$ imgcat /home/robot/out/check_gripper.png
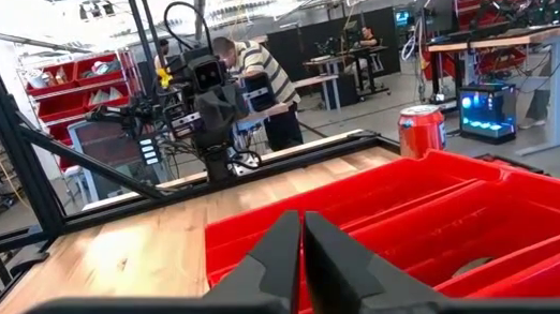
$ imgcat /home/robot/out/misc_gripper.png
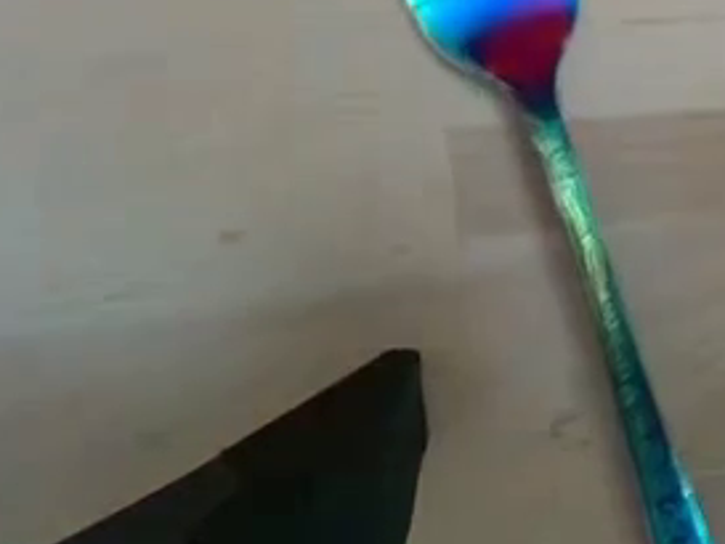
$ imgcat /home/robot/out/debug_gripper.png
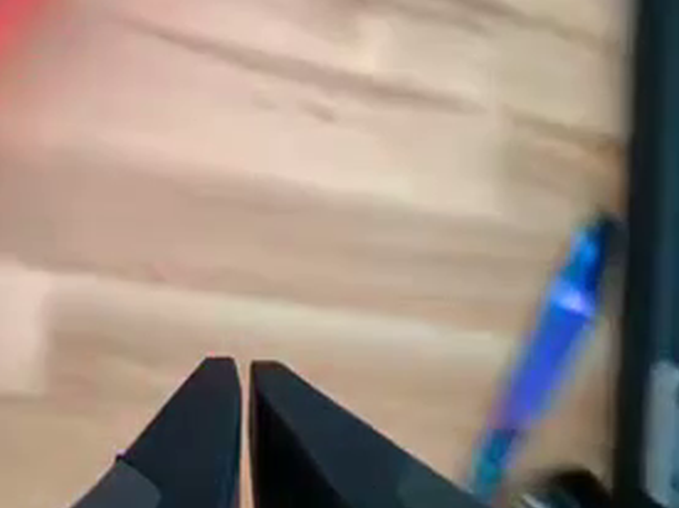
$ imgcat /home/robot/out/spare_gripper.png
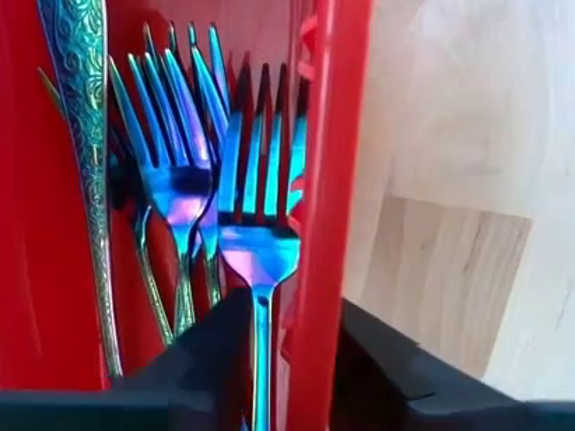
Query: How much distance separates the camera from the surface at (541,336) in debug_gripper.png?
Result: about 0.3 m
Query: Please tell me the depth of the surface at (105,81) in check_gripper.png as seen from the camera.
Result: about 4.4 m
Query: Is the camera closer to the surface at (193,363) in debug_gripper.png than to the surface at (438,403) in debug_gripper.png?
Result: yes
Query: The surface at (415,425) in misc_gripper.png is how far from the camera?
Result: about 0.1 m
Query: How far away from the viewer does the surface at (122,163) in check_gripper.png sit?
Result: about 2.3 m
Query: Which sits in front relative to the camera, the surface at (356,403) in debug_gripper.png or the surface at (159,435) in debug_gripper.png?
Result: the surface at (159,435) in debug_gripper.png
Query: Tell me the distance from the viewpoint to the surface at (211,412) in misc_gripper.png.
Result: about 0.1 m
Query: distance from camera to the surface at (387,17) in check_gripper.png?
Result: about 5.9 m
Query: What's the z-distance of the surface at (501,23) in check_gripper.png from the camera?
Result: about 3.3 m
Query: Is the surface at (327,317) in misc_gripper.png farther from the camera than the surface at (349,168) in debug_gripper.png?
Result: no
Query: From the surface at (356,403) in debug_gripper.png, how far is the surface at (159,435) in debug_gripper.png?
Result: about 0.2 m
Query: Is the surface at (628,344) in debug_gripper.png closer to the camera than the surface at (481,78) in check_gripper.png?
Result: yes
